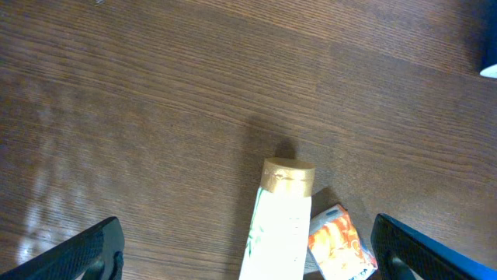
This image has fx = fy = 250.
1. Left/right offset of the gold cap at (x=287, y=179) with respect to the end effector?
right 33 millimeters
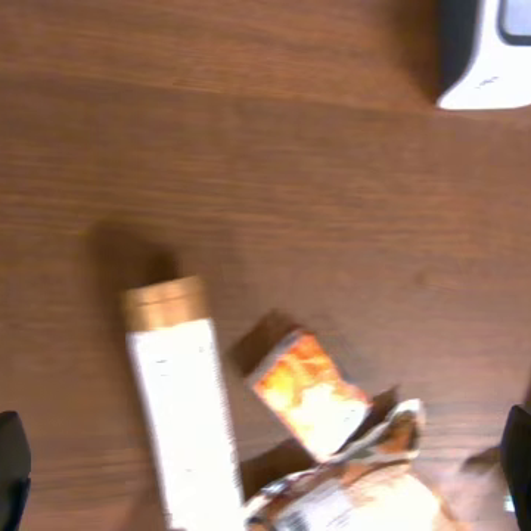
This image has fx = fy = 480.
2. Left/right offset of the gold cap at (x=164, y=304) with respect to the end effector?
left 59 millimeters
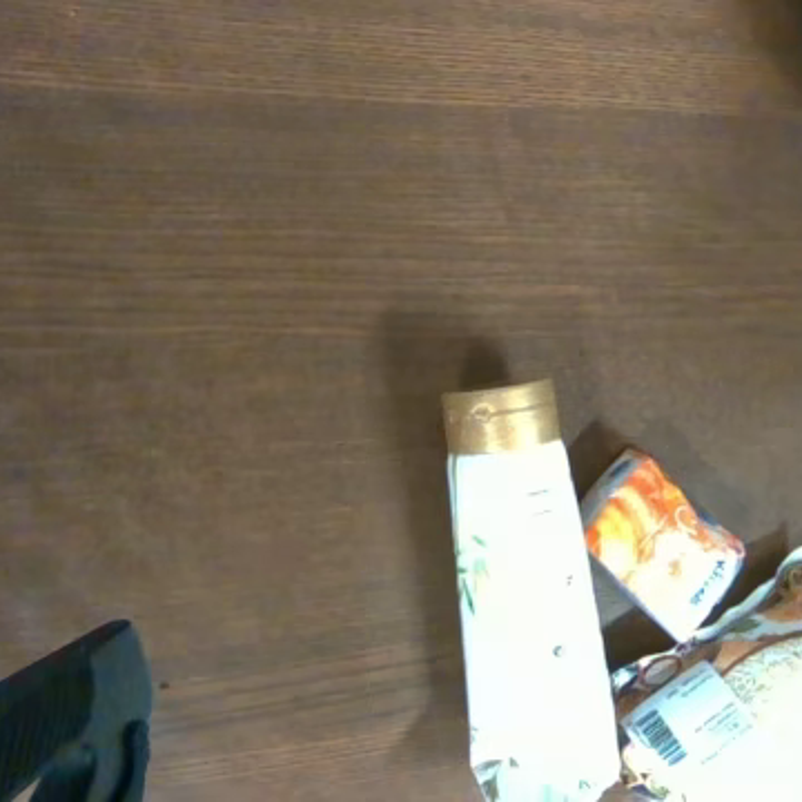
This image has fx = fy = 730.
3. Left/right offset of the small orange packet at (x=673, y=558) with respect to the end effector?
right 74 millimeters
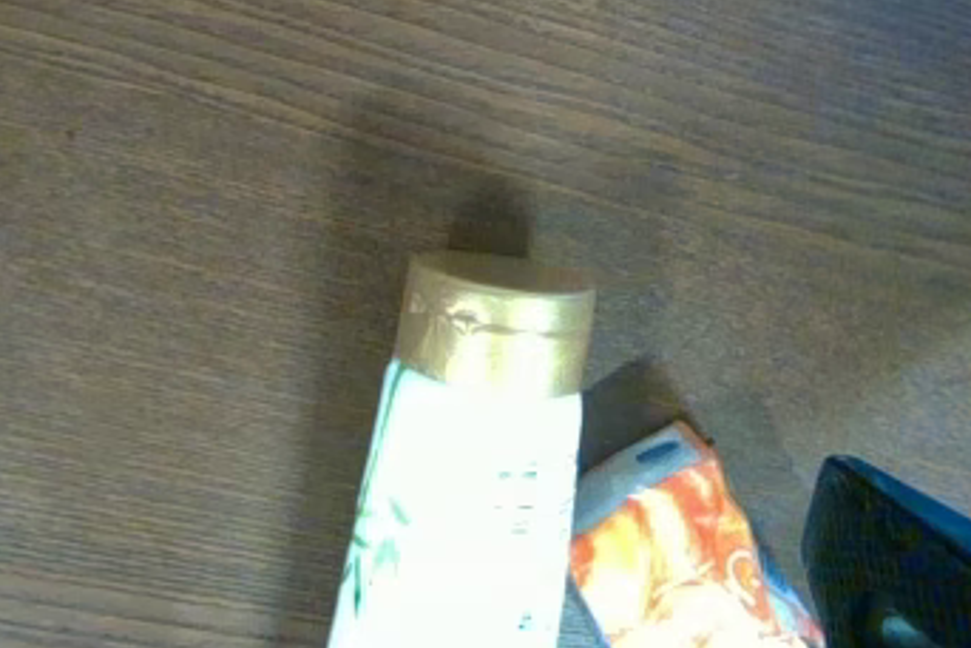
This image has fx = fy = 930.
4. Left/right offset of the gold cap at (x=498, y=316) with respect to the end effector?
right 33 millimeters
